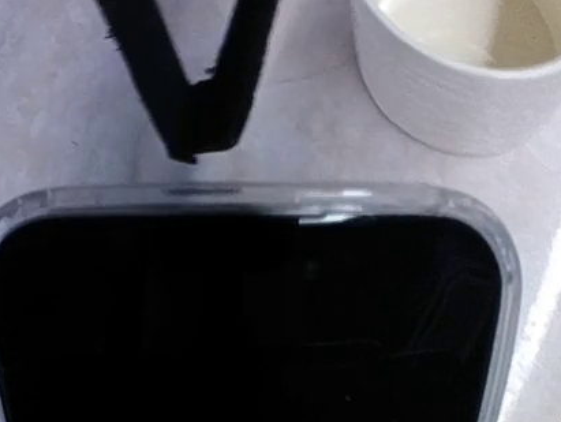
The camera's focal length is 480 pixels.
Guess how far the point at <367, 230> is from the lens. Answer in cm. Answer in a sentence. From the lens, the point at <367, 230> is about 5.9 cm away.
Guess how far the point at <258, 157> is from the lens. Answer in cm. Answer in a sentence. The camera sees the point at <258, 157> at a depth of 23.5 cm.
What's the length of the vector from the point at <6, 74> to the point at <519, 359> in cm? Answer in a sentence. The real-world distance between the point at <6, 74> and the point at <519, 359> is approximately 35.2 cm.
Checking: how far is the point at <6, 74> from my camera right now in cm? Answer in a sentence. From the viewpoint of this photo, the point at <6, 74> is 28.9 cm away.
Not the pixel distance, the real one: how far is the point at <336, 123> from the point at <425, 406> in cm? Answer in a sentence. Between the point at <336, 123> and the point at <425, 406>, the distance is 17.9 cm.
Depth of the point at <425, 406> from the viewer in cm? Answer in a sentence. As far as I can tell, the point at <425, 406> is 6.1 cm from the camera.
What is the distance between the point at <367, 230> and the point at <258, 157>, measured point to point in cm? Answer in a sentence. The 3D distance between the point at <367, 230> and the point at <258, 157> comes to 17.9 cm.
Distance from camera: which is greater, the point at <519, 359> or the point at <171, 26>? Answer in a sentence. Depth comparison of the point at <519, 359> and the point at <171, 26>: the farther is the point at <171, 26>.
